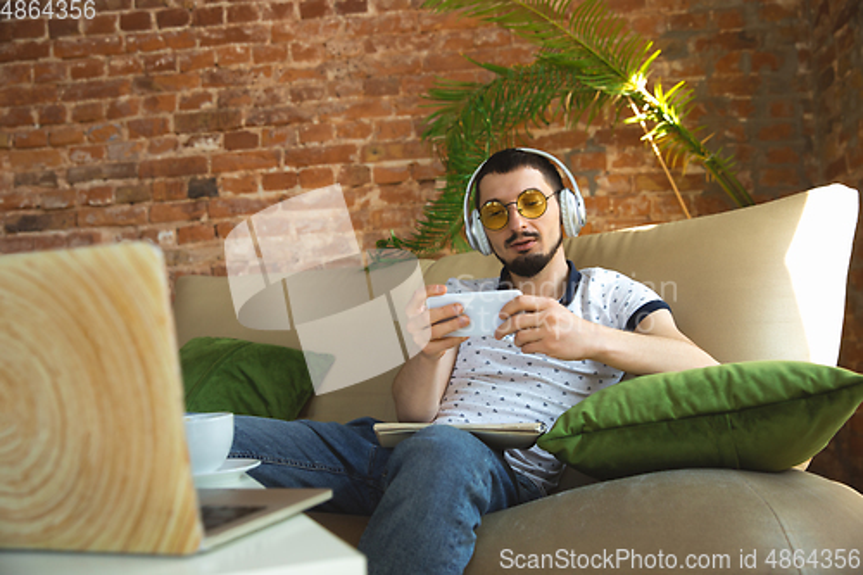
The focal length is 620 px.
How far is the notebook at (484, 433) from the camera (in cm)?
103.5
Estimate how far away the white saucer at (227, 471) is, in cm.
59.7
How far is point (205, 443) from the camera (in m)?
0.59
